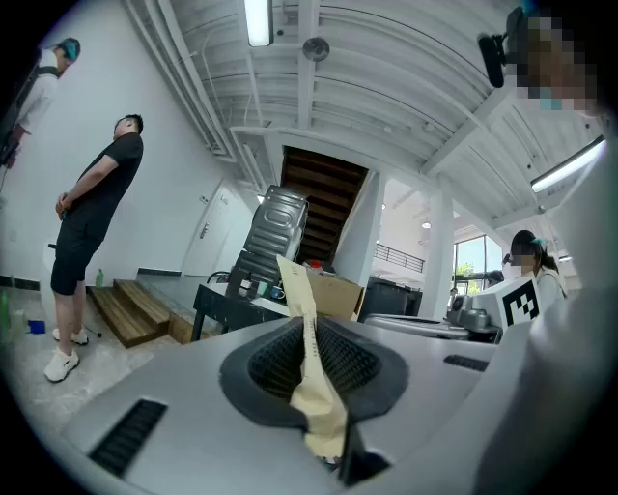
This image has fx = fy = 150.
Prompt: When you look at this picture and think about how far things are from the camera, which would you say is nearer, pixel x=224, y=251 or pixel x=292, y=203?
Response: Going with pixel x=292, y=203.

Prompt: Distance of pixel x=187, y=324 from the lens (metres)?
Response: I'd say 1.04 meters.

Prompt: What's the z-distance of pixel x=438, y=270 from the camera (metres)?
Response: 1.27 meters from the camera.

